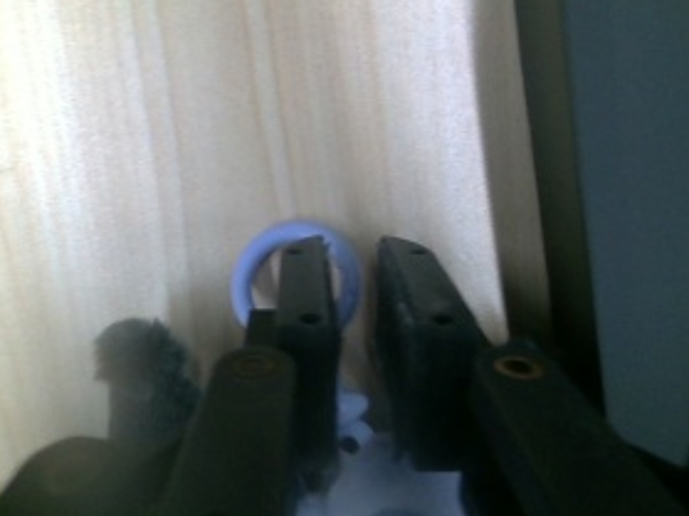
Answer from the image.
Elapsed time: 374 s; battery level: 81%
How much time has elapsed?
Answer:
The elapsed time is 374 s.
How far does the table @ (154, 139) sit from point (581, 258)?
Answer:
9.4 cm.
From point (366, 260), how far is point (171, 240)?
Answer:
4.6 cm.
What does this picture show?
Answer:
A dark two-fingered gripper reaches over a pale wood-grain surface toward a blue ring, with a dark flat-sided object along the right side.
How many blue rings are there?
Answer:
There is one blue ring.
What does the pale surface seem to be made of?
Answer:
It seems to be made of wood.
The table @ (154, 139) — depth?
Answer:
11.7 cm.
